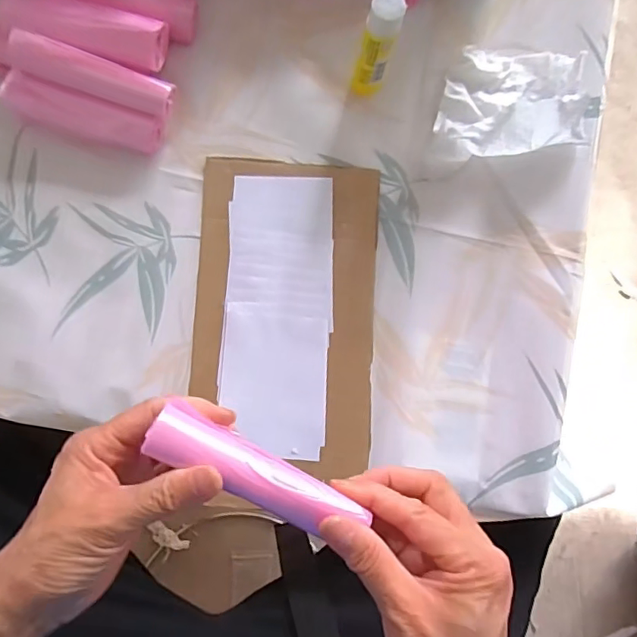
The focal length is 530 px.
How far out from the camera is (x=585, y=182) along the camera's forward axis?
1.482 feet

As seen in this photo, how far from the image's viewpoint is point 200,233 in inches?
16.78

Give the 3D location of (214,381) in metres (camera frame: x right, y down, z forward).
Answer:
(-0.079, 0.048, 0.404)

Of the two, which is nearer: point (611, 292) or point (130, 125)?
point (130, 125)

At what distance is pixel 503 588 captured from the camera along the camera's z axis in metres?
0.245

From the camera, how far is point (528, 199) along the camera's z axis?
0.449 meters

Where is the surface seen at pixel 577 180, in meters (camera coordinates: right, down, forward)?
(0.213, -0.113, 0.452)

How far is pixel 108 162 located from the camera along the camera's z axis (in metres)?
0.427

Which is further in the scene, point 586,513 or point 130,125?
point 586,513

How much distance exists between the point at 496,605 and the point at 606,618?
80.9 centimetres

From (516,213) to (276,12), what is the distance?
260mm

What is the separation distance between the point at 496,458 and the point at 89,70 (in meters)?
0.417

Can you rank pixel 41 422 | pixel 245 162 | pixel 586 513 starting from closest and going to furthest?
1. pixel 41 422
2. pixel 245 162
3. pixel 586 513

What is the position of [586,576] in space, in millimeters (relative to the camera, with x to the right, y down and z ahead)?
(440, 425, 874)

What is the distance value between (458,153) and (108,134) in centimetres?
27.9

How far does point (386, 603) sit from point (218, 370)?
0.214 m

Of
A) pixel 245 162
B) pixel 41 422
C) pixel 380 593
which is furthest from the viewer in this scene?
pixel 245 162

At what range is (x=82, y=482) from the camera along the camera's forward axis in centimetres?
25.2

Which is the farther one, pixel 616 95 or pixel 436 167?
pixel 616 95

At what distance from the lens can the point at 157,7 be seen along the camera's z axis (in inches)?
16.62

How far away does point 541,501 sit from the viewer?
0.405 meters

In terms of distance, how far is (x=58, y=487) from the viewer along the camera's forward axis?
252 mm

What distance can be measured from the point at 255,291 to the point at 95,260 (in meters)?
0.128
